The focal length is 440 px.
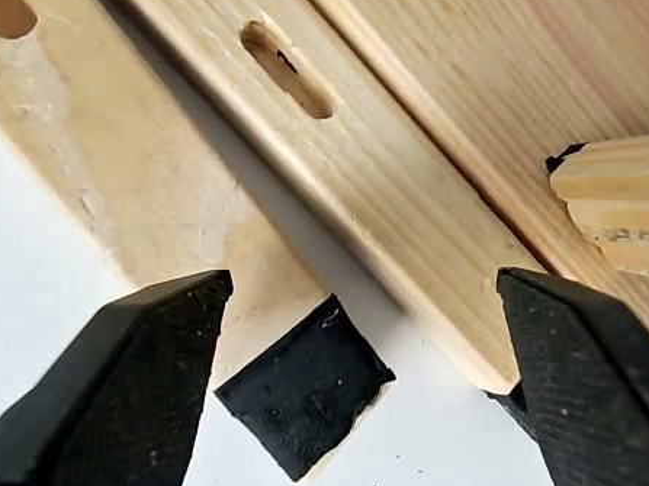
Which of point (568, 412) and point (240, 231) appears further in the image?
point (240, 231)

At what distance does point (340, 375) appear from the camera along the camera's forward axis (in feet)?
0.35

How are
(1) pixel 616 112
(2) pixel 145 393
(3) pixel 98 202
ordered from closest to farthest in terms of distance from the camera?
(2) pixel 145 393 < (3) pixel 98 202 < (1) pixel 616 112

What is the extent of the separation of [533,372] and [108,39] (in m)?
0.12

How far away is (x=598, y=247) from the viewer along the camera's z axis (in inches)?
5.10

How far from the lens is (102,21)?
0.11 meters

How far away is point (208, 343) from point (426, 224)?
6.5 centimetres

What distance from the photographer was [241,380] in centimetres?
10.3

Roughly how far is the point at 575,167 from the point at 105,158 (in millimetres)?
123

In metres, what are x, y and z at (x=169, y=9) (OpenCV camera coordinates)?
(-0.038, -0.058, 0.113)

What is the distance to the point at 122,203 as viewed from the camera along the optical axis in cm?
10.5

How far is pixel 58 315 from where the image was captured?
11.4 cm

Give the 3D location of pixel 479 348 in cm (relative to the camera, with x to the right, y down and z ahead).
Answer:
(4.3, 2.9, 11.8)

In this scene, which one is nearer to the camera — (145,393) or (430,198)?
(145,393)

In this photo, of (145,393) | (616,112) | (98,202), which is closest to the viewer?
(145,393)

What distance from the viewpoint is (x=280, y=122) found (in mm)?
115

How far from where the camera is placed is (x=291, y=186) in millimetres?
129

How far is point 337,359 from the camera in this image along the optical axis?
4.28 inches

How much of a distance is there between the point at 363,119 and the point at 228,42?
0.129 ft

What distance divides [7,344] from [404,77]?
0.402ft

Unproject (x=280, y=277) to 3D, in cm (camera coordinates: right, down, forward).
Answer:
(-1.1, 0.9, 10.9)

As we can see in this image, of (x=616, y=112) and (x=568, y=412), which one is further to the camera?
(x=616, y=112)
